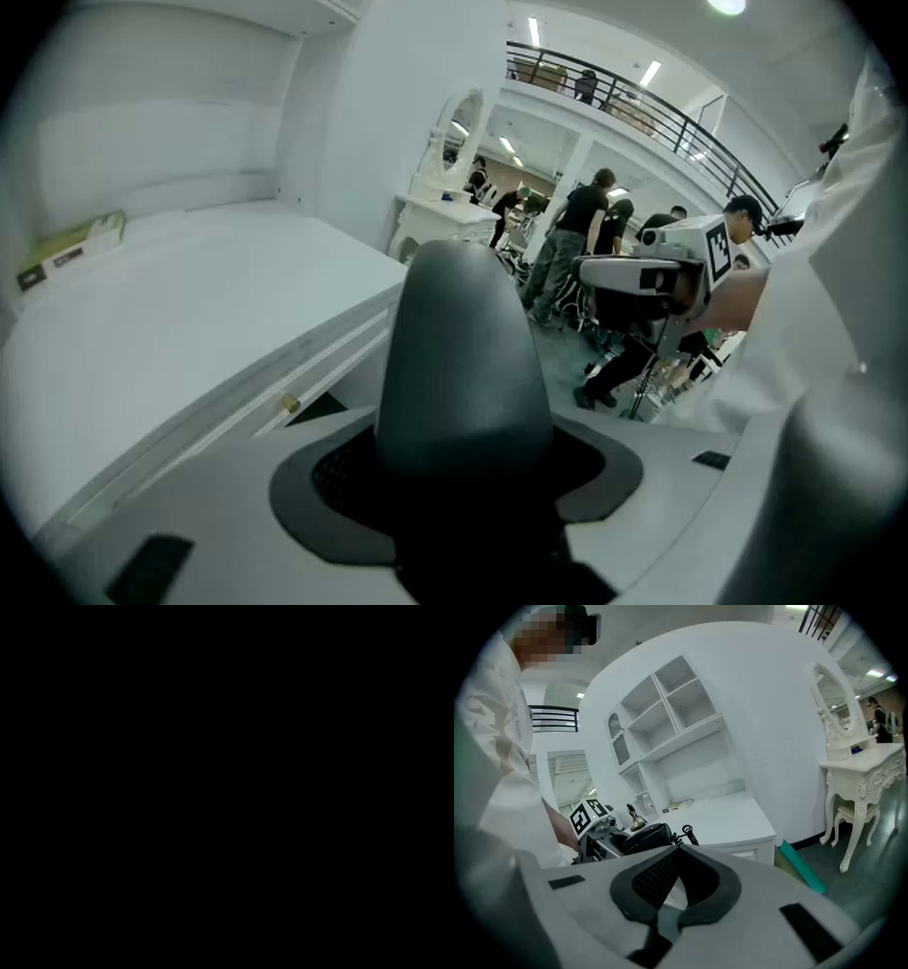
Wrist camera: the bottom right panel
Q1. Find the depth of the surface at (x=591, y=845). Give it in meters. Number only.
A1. 0.175

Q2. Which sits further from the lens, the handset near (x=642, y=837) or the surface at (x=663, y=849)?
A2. handset near (x=642, y=837)

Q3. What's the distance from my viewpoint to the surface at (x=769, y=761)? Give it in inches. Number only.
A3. 25.1

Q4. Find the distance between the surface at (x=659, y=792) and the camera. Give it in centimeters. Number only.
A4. 93.6

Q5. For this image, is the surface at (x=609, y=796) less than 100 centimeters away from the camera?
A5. No.

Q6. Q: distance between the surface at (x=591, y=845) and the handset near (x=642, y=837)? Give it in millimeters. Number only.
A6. 119

